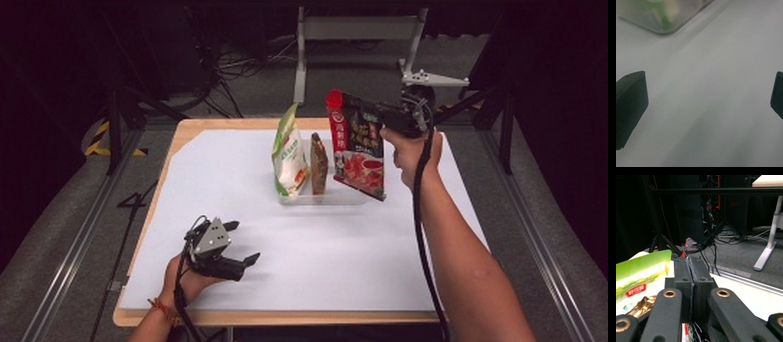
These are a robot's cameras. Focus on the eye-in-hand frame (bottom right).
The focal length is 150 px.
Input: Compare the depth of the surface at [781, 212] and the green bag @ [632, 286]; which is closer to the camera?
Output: The green bag @ [632, 286].
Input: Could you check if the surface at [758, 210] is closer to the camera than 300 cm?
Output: Yep.
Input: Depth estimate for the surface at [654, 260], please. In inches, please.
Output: Approx. 10.5 in.
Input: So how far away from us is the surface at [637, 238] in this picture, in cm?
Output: Approx. 141.9 cm.
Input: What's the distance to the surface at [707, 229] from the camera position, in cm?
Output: Approx. 183.5 cm.
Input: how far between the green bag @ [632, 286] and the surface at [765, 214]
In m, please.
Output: Approx. 2.000 m.
